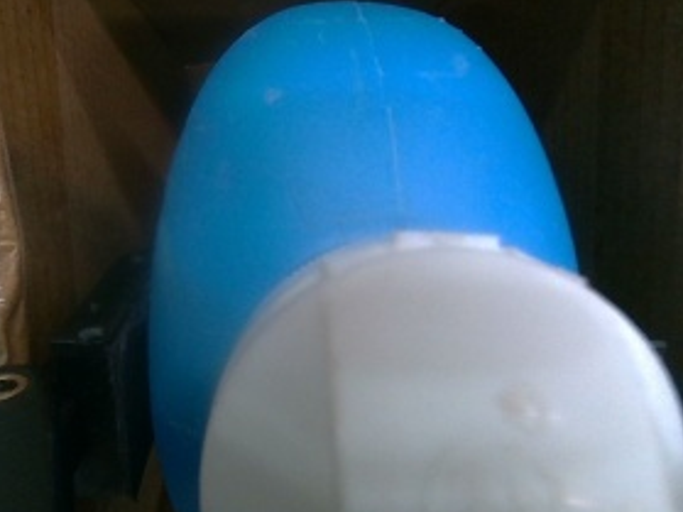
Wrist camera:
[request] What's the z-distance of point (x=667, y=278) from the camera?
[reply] That's 7.6 cm.
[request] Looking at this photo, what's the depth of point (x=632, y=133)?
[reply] Approximately 8.7 cm.
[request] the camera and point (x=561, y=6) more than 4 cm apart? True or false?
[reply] True.
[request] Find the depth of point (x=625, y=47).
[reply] It's roughly 8.7 cm from the lens.
